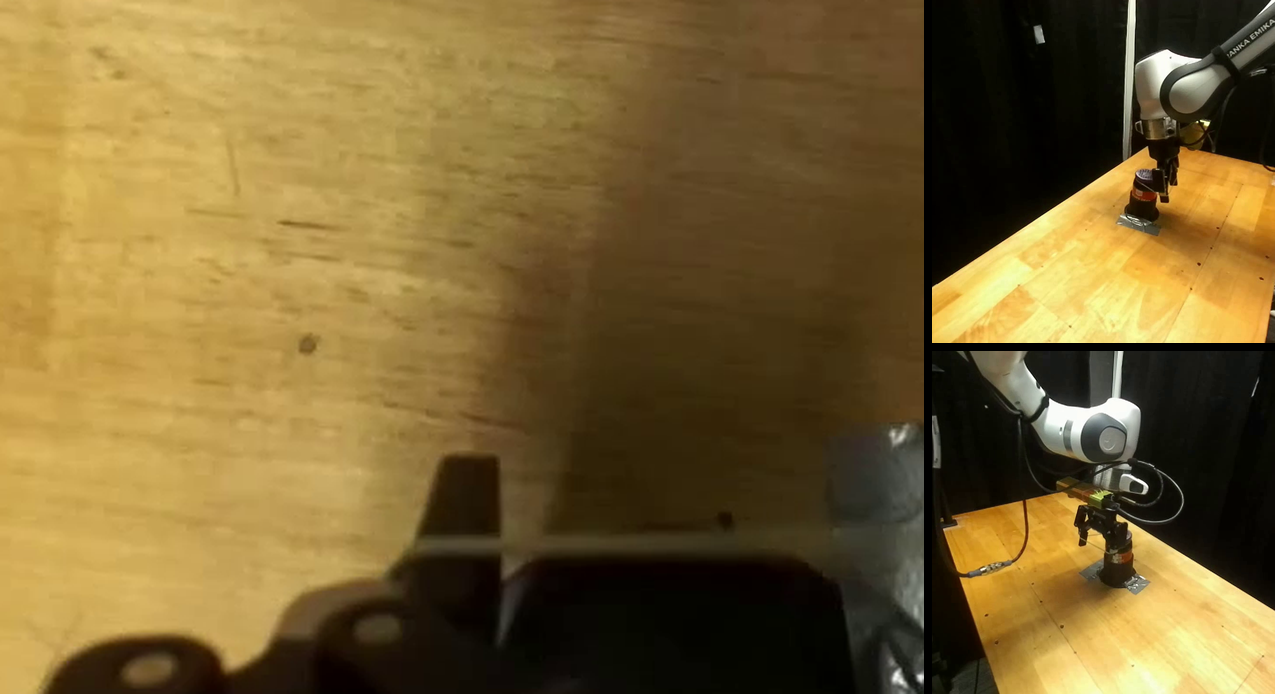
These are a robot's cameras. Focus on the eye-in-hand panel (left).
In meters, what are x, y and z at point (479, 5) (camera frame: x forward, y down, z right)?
(0.254, -0.068, 0.004)

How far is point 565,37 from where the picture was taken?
0.253m

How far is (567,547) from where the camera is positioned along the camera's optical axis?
0.847 feet

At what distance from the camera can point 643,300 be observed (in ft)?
0.845

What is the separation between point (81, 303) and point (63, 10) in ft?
0.193

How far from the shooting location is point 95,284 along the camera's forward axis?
0.273m

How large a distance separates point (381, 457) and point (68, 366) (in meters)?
0.067

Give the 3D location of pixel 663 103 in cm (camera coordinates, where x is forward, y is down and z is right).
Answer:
(25.2, -4.8, 4.0)

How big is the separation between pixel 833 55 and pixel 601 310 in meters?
0.069

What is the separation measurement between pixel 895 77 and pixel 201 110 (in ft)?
0.456

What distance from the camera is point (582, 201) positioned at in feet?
0.843

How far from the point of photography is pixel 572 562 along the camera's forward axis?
0.847 feet

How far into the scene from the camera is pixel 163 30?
10.36 inches

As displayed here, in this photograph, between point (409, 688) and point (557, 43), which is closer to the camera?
point (409, 688)

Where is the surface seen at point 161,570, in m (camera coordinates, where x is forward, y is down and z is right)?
(0.279, 0.047, -0.062)

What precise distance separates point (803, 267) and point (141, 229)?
135mm

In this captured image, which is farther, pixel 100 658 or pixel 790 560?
pixel 790 560

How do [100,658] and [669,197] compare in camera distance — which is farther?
[669,197]

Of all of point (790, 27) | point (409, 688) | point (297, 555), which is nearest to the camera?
point (409, 688)

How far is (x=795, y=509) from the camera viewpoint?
259 mm

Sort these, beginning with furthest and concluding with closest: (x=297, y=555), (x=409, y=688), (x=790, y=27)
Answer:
(x=297, y=555)
(x=790, y=27)
(x=409, y=688)

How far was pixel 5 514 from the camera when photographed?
0.282 meters
